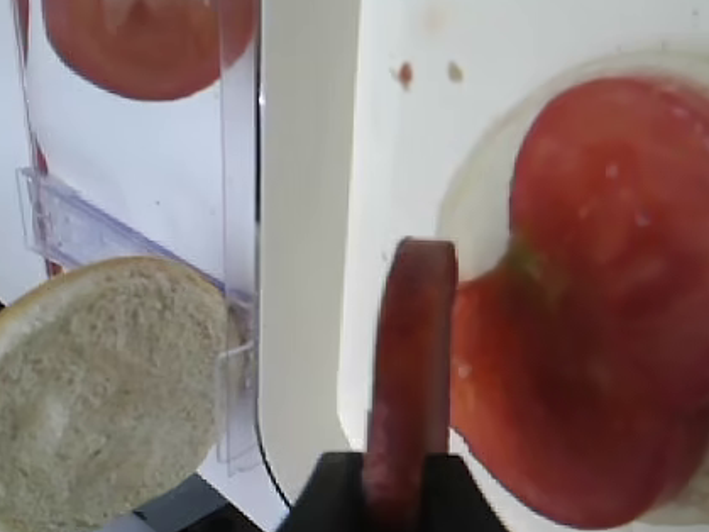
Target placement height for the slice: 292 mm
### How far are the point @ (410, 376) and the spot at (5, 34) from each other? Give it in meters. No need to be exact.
Approximately 0.31 m

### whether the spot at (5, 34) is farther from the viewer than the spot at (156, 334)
Yes

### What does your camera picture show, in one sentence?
It shows my gripper holding a reddish slice over a white tray with red tomato-like slices on a pale round base, with a cut bun half off to the left.

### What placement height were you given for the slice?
292 mm

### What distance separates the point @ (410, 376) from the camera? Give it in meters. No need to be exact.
Approximately 0.10 m

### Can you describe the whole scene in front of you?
My dark gripper is holding a reddish slice seen edge-on above a white tray. In the tray on the right, glossy red tomato-like slices rest on a pale round base. On the left there is a cut bun half and a clear plastic holder, with another round reddish slice near the top.

